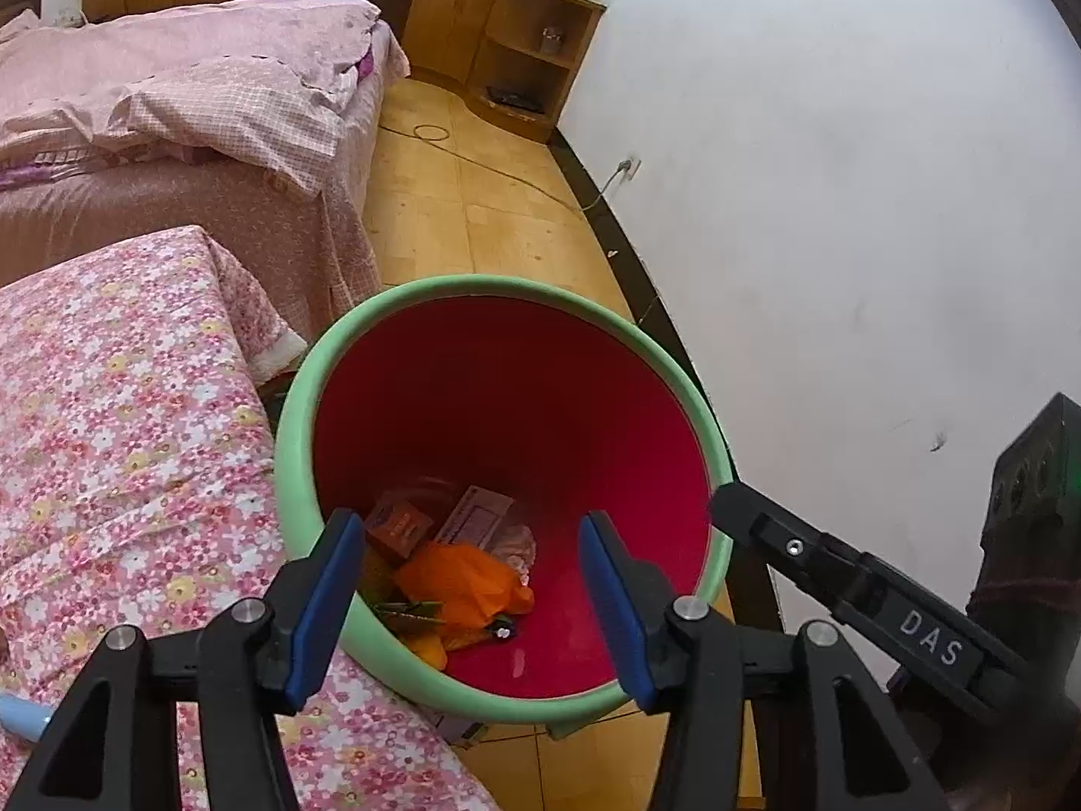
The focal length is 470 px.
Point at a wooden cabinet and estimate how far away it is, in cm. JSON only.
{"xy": [453, 11], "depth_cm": 190.8}
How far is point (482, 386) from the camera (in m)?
0.333
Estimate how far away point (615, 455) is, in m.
0.329
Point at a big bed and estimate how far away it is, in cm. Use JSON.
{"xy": [127, 125], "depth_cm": 42.9}
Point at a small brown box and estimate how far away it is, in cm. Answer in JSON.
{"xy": [400, 525], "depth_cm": 38.1}
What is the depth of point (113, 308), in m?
0.218
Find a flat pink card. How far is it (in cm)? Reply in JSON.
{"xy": [479, 516], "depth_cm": 41.7}
